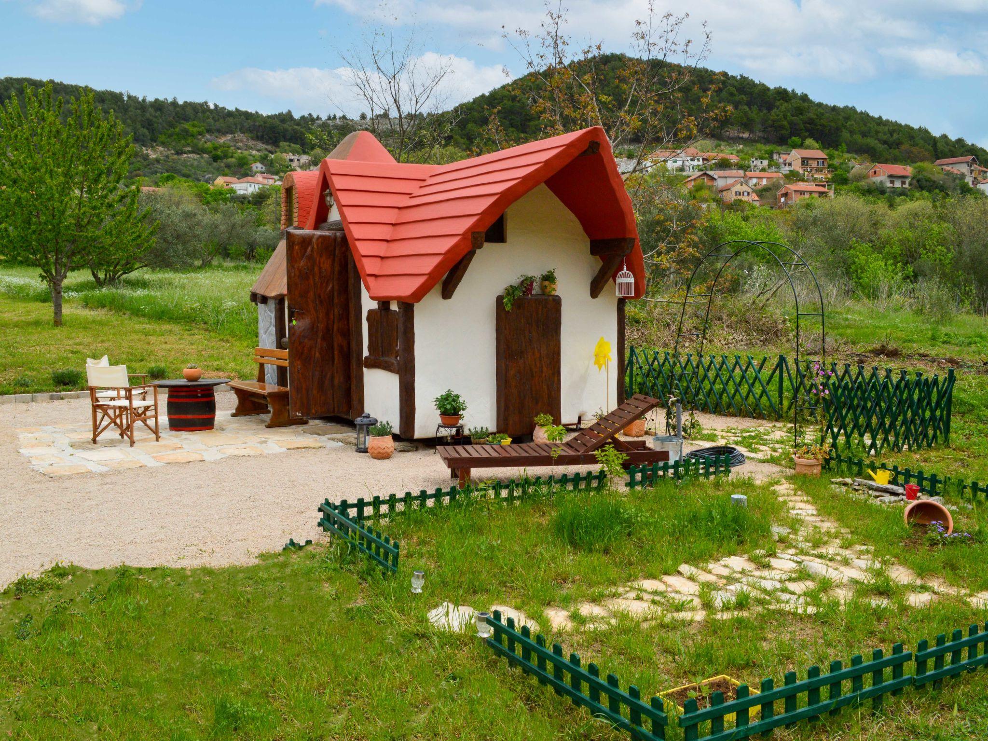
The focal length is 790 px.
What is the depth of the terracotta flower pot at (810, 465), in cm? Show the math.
Edge pixels: (794, 461), (822, 461)
Real size: about 30.4 cm
Size in pixels = 822 - 794 = 28 px
Depth = focal length * real size / size in pixels = 790 * 30.4 / 28 = 857.7 cm
